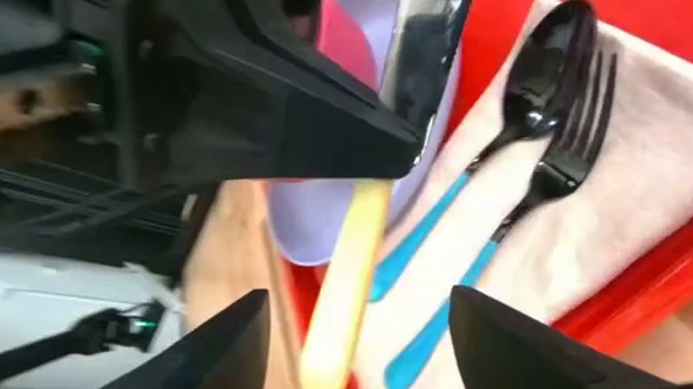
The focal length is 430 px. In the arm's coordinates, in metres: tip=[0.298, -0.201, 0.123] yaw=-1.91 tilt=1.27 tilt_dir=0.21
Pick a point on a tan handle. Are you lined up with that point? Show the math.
Tan handle: pixel (343, 295)
Going straight down, the gripper lands at: (610, 370)
Error right in the picture ≈ -0.009 m
Error up in the picture ≈ 0.006 m
Picture right, in the arm's axes = (cos(yaw), sin(yaw)) = (cos(-1.91), sin(-1.91)) = (-0.333, -0.943)
Picture up, in the arm's axes = (-sin(yaw), cos(yaw)) = (0.943, -0.333)
Move = error right × picture right + error up × picture up = -0.009 × (-0.333, -0.943) + 0.006 × (0.943, -0.333) = (0.009, 0.006) m
Target = tip + move = (0.298, -0.201) + (0.009, 0.006) = (0.307, -0.195) m
Distance to move = √(0.009² + 0.006²) = 0.011 m
Lined up (within 0.02 m)? 0.011 < 0.02, so yes
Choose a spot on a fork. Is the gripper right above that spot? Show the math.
Fork: pixel (567, 162)
Going straight down, the gripper lands at: (610, 370)
Error right in the picture ≈ 0.016 m (measured parallel to the ground, though from here the point appears left of the landing spot)
Error up in the picture ≈ 0.090 m
Picture right, in the arm's axes = (cos(yaw), sin(yaw)) = (cos(-1.91), sin(-1.91)) = (-0.333, -0.943)
Picture up, in the arm's axes = (-sin(yaw), cos(yaw)) = (0.943, -0.333)
Move = error right × picture right + error up × picture up = 0.016 × (-0.333, -0.943) + 0.090 × (0.943, -0.333) = (0.080, -0.045) m
Target = tip + move = (0.298, -0.201) + (0.080, -0.045) = (0.378, -0.246) m
Distance to move = √(0.080² + (-0.045)²) = 0.092 m
Lined up (within 0.02 m)? 0.092 ≥ 0.02, so no
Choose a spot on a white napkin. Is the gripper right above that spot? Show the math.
White napkin: pixel (664, 168)
Going straight down, the gripper lands at: (610, 370)
Error right in the picture ≈ 0.045 m
Error up in the picture ≈ 0.064 m
Picture right, in the arm's axes = (cos(yaw), sin(yaw)) = (cos(-1.91), sin(-1.91)) = (-0.333, -0.943)
Picture up, in the arm's axes = (-sin(yaw), cos(yaw)) = (0.943, -0.333)
Move = error right × picture right + error up × picture up = 0.045 × (-0.333, -0.943) + 0.064 × (0.943, -0.333) = (0.045, -0.064) m
Target = tip + move = (0.298, -0.201) + (0.045, -0.064) = (0.343, -0.265) m
Distance to move = √(0.045² + (-0.064)²) = 0.078 m
Lined up (within 0.02 m)? 0.078 ≥ 0.02, so no
